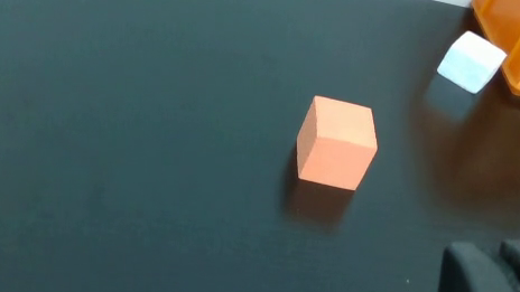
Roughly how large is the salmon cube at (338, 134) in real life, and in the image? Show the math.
True size ~ 5.3 cm
Edges: (327, 185), (346, 102)
Apparent size = sqrt((346 - 327)**2 + (185 - 102)**2) = 85 px
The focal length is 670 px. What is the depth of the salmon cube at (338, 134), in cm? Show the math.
Distance from the camera = focal length * true size / apparent size = 670 * 5.3 / 85 = 41.8 cm
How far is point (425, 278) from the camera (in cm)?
38.0
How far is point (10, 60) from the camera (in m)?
0.439
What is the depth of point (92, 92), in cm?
43.4
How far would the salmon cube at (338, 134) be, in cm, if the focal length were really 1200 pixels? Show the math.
Distance from the camera = focal length * true size / apparent size = 1200 * 5.3 / 85 = 74.8 cm
